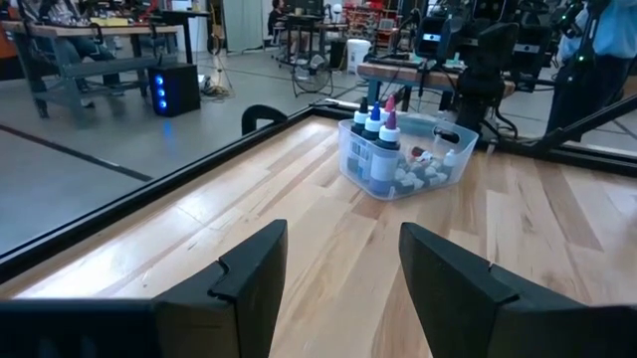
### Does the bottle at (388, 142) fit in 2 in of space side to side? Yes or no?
yes

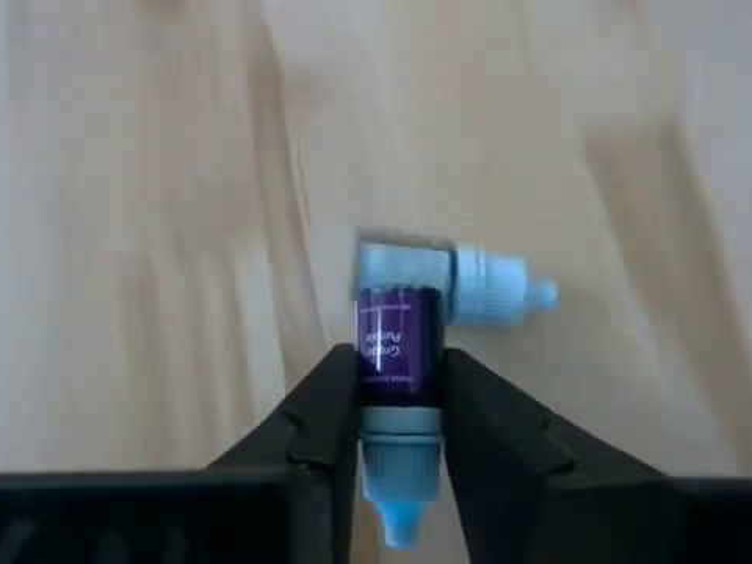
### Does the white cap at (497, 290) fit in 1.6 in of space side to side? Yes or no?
yes

